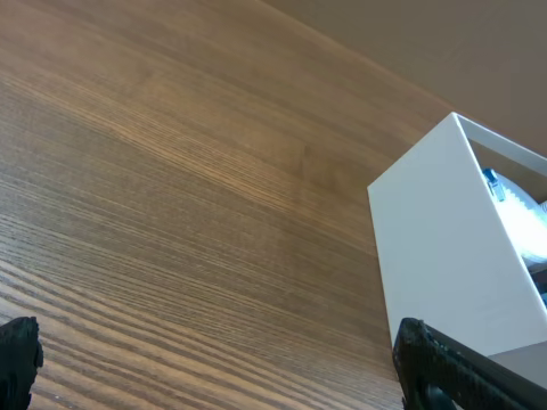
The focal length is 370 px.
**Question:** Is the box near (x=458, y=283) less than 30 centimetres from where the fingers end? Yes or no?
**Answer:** Yes

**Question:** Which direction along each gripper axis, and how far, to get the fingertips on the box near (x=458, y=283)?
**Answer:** 15.0 centimetres right, 7.3 centimetres down and 11.5 centimetres forward

